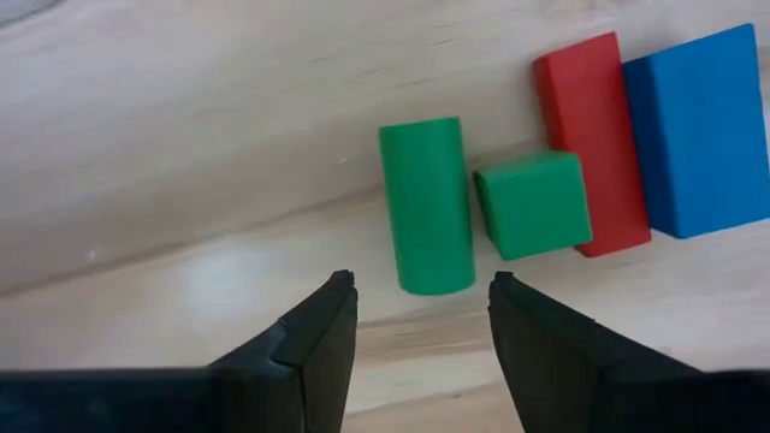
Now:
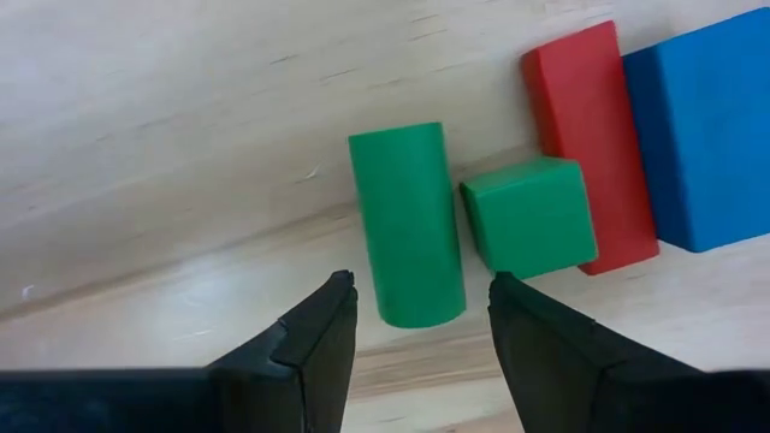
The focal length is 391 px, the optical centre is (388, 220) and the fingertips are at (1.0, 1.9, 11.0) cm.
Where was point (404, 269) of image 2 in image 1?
[422, 243]
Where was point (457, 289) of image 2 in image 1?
[468, 264]
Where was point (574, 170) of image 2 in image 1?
[574, 162]
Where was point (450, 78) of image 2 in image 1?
[468, 79]
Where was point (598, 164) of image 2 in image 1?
[597, 157]
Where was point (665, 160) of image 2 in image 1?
[657, 156]
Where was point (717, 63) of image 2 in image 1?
[703, 72]
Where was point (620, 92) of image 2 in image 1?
[619, 95]
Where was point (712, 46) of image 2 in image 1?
[699, 57]
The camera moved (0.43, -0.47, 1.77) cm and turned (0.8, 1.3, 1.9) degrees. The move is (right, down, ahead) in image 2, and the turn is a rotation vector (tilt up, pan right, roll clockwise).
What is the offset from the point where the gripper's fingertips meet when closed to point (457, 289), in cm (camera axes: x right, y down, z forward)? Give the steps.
Match in image 1: (468, 264)
Lens distortion: small
Corrected for the turn = (468, 264) rotated by (-0.8, -1.3, -1.9) degrees = (460, 267)
Disparity in y = 267 - 289 = -22 px
Pixels from centre = 267 - 220 = 47 px
Depth = (focal length × move down - pixels from centre × move ahead) / disparity = (391 × (-0.47) - 47 × 1.77) / (-22) = (-183.77 - 83.19) / (-22) = -266.96 / (-22) = 12.1 cm
Right of the camera = (x - centre x) × depth / focal length = (457 - 388) × 12.1 / 391 = 2.1 cm
Down from the camera = (y - centre y) × depth / focal length = (289 - 220) × 12.1 / 391 = 2.1 cm
Offset = (right, down, depth) - fingertips = (2.1, 2.1, 12.1) - (1.0, 1.9, 11.0) = (1.1, 0.2, 1.1) cm
Between the fingers? maybe
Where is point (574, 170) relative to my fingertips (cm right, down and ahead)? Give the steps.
Match in image 1: (574, 162)
Lens distortion: small
Corrected for the turn = (574, 162) rotated by (-0.8, -1.3, -1.9) degrees = (561, 162)
Disparity in x = 561 - 574 = -13 px
Pixels from centre = 561 - 388 = 173 px
Depth = (focal length × move right - pixels from centre × move ahead) / disparity = (391 × 0.43 - 173 × 1.77) / (-13) = (168.13 - 306.21) / (-13) = -138.08 / (-13) = 10.6 cm
Right of the camera = (x - centre x) × depth / focal length = (574 - 388) × 10.6 / 391 = 5.0 cm
Down from the camera = (y - centre y) × depth / focal length = (170 - 220) × 10.6 / 391 = -1.4 cm
Offset = (right, down, depth) - fingertips = (5.0, -1.4, 10.6) - (1.0, 1.9, 11.0) = (4.0, -3.3, -0.4) cm
Between the fingers? no
